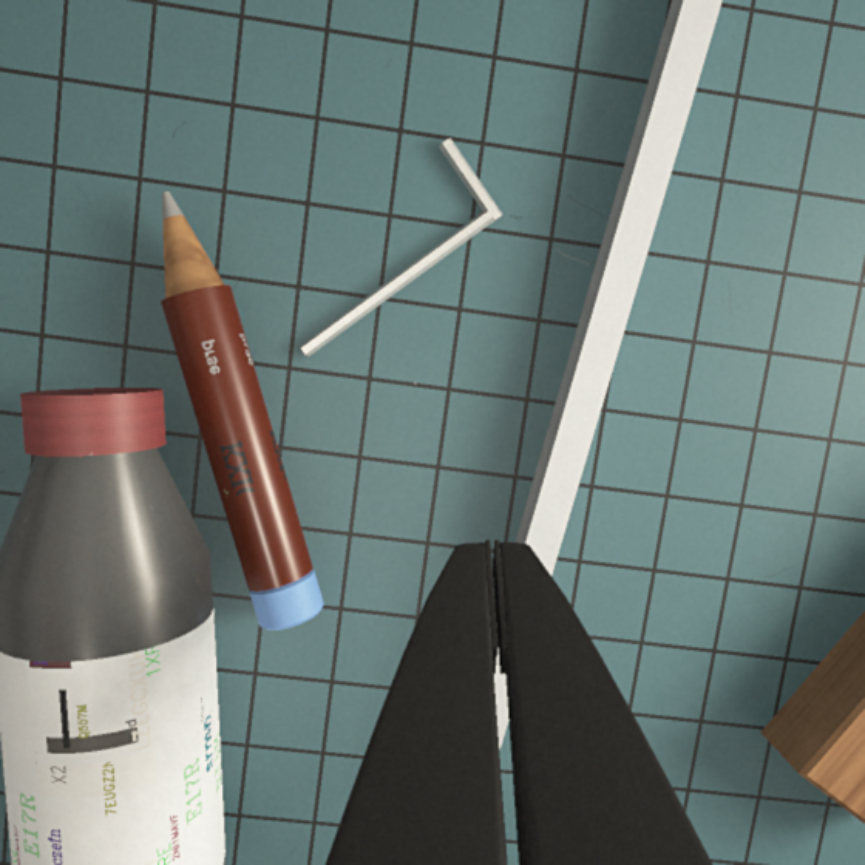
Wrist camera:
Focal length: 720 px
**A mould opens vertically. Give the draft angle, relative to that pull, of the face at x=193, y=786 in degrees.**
27

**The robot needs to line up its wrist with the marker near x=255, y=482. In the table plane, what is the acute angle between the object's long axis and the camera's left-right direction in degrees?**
75

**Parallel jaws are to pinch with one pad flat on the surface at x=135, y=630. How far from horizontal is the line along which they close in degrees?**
55

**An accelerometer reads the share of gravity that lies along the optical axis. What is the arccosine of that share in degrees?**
7

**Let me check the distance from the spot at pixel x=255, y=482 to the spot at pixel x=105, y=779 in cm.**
7

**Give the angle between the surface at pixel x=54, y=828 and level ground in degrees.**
12

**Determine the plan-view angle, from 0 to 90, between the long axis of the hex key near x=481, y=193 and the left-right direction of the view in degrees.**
36

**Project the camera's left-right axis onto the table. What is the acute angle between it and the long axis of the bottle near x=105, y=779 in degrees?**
89

